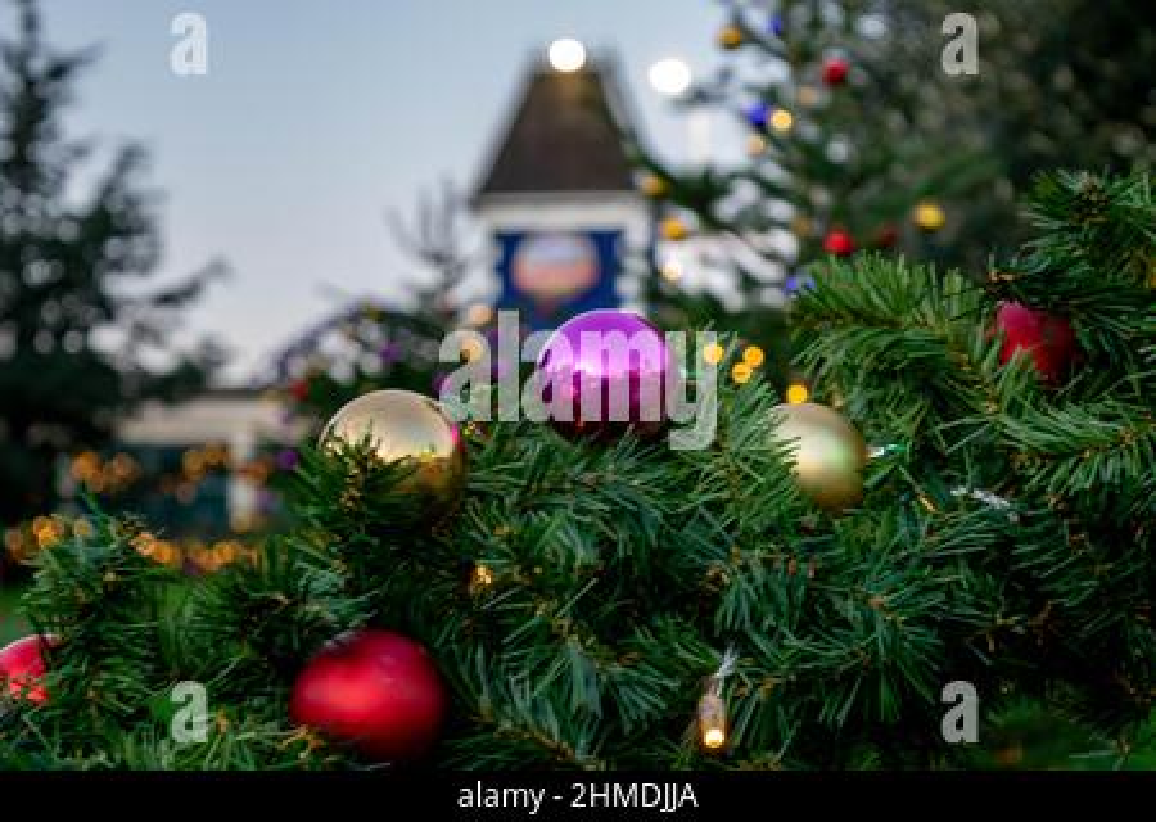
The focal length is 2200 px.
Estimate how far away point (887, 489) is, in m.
1.203
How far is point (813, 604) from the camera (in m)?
1.157
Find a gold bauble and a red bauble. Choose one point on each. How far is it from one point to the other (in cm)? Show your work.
Gold bauble: pixel (407, 443), depth ≈ 114.5 cm
Red bauble: pixel (373, 694), depth ≈ 111.4 cm
Difference across the image ≈ 12.8 cm
Depth difference = 114.5 - 111.4 = 3.1 cm
Distance = sqrt(difference across the image^2 + depth difference^2) = sqrt(12.8^2 + 3.1^2) = 13.2 cm
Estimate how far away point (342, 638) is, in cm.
113.4
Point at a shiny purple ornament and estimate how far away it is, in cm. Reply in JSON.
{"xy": [607, 376], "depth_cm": 118.2}
